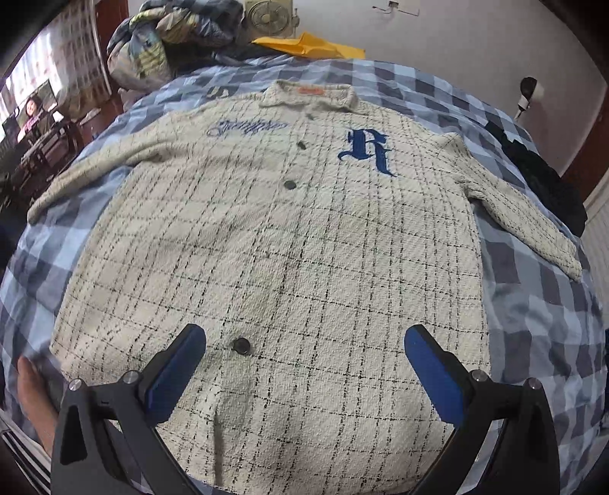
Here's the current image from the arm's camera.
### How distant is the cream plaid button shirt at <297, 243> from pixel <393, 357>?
About 0.142 m

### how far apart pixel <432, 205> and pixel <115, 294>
About 0.395 m

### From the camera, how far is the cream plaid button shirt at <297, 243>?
About 0.233 m

